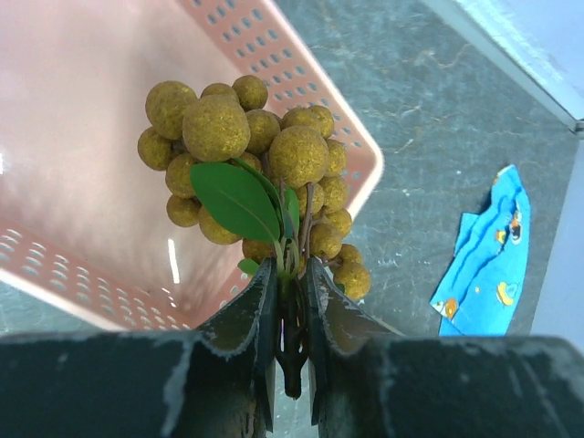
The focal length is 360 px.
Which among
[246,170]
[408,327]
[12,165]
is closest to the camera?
[246,170]

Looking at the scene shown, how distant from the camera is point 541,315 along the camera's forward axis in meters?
0.715

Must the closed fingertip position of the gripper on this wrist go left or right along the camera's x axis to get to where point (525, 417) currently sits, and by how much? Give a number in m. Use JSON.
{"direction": "right", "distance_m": 0.021}

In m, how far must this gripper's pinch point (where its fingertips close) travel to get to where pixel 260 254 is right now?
0.014

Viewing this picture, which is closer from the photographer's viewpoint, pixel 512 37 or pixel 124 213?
pixel 124 213

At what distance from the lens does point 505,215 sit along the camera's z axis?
549 mm

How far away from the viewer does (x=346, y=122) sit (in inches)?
10.59

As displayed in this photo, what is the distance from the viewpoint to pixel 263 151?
15.7 centimetres

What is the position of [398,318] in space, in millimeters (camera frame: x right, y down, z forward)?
(131, 130, 464)

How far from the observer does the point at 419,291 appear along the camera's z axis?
48.1 centimetres

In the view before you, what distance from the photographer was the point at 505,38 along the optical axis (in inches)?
19.24

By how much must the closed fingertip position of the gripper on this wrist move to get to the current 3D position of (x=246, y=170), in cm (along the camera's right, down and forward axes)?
(-1.7, -3.8, -1.0)

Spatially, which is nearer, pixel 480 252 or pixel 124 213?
pixel 124 213

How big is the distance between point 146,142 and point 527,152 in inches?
24.64

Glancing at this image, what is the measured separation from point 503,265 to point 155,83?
55.2cm

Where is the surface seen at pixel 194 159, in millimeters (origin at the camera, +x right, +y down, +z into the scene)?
(-43, -25, 150)

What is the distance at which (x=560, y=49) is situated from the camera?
0.516m

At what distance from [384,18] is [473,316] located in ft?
1.480

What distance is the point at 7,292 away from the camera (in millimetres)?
234

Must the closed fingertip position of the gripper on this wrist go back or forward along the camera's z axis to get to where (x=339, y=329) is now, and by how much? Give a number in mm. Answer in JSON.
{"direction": "back", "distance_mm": 73}

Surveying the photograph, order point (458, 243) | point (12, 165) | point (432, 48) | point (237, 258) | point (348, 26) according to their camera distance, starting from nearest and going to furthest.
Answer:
point (12, 165)
point (237, 258)
point (348, 26)
point (432, 48)
point (458, 243)

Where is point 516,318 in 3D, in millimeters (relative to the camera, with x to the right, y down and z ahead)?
(410, 189, 662)

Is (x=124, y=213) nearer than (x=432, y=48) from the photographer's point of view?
Yes

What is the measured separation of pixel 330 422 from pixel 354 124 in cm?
23.2

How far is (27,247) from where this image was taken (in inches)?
8.17

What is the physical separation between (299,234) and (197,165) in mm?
49

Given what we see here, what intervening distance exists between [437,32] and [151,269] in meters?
0.410
